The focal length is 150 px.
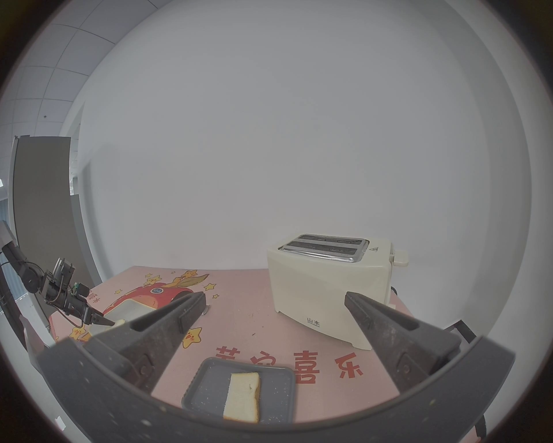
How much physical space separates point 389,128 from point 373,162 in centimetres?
14.0

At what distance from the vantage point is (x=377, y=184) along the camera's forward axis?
0.415m

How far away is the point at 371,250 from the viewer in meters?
0.204

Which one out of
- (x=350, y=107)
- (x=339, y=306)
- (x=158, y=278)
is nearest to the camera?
(x=339, y=306)

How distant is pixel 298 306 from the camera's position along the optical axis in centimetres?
25.5

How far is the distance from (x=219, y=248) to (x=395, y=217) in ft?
2.045

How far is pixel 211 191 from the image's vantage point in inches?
19.60

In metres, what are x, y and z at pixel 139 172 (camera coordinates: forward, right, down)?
(0.532, -0.632, -0.227)

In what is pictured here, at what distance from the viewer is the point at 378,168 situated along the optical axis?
40.5cm

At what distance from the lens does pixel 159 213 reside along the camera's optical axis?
551 mm

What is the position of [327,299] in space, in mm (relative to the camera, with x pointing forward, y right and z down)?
(208, 78, 119)

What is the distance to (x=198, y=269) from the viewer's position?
572mm

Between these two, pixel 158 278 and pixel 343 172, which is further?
pixel 158 278

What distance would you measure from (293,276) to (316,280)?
4.5 cm

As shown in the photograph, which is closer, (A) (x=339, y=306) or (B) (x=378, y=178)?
(A) (x=339, y=306)

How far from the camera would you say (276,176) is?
459mm

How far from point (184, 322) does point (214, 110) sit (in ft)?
1.989

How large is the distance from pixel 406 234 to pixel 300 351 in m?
0.496

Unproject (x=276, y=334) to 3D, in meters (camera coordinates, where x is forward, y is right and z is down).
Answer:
(0.253, 0.001, 0.220)

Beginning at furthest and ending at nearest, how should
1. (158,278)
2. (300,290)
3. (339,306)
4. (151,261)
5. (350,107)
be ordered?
(151,261) → (158,278) → (350,107) → (300,290) → (339,306)

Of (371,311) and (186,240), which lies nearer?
(371,311)

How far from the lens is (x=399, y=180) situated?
1.306 feet

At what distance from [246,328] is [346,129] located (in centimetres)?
59.5
